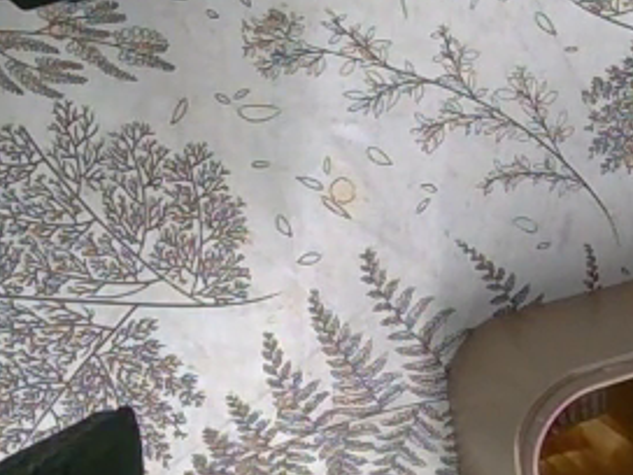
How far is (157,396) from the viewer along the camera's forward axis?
28.7 centimetres

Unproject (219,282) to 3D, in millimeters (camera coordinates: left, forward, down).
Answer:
(26, 285, 13)

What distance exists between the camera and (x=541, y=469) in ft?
0.95

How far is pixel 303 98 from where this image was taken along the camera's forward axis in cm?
28.0

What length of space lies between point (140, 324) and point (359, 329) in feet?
0.20

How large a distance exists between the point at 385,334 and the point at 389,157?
0.05m

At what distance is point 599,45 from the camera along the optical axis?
29.5cm

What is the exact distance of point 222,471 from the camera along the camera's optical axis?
29.6 centimetres

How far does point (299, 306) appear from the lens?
0.955 feet

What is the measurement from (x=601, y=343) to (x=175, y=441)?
4.90 inches

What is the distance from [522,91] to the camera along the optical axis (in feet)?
0.96

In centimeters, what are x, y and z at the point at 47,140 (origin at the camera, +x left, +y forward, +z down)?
(6.7, 26.8, -2.4)

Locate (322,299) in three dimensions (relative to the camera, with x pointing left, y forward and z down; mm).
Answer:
(-2, 292, 18)

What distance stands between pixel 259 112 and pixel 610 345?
0.12 meters

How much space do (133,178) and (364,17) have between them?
7.6 centimetres

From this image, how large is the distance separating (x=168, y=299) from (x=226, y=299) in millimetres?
16

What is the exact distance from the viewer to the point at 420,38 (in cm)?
28.3

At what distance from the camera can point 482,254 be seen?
301 millimetres
